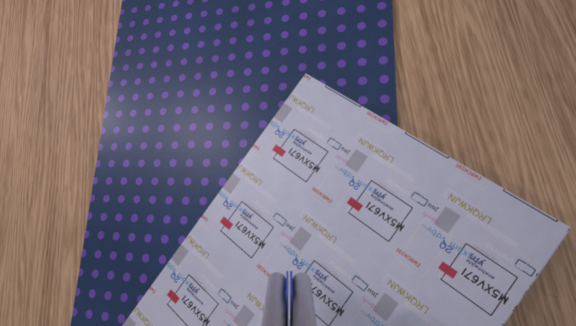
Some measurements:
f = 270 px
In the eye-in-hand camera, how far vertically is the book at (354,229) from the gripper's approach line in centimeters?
2 cm up.
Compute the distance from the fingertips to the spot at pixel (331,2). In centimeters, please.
The gap is 19 cm.
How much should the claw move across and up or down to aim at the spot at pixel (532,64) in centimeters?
Needs 14 cm right and 11 cm up to point at the spot at pixel (532,64).
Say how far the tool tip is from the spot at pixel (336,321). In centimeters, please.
The fingertips are 4 cm from the spot at pixel (336,321).
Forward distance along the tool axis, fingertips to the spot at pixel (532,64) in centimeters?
The spot at pixel (532,64): 6 cm.
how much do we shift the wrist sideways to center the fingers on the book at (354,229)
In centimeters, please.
Should be 3 cm right.
